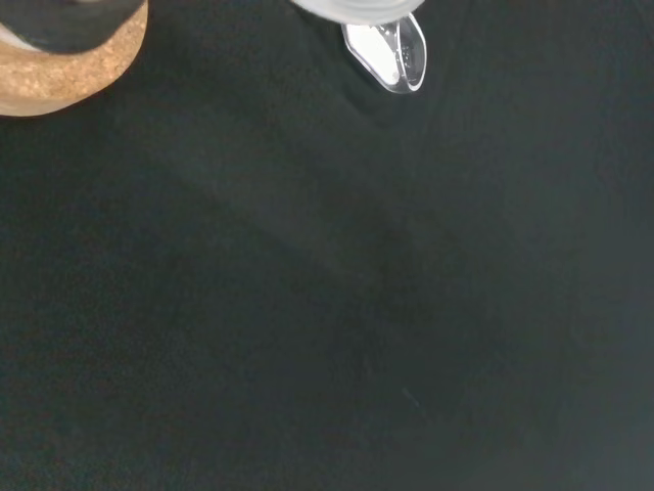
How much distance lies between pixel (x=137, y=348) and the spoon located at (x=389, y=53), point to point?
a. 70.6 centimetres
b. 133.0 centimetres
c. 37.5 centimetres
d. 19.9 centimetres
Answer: d
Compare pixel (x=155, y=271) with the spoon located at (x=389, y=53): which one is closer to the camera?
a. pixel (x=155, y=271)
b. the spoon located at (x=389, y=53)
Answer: a
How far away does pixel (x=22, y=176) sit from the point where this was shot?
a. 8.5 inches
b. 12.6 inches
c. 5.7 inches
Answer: a
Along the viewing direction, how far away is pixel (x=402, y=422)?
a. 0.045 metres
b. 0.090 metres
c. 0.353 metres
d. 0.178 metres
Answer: c
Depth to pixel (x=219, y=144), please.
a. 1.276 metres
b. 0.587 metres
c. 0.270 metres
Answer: c
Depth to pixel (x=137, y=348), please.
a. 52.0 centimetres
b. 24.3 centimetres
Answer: b
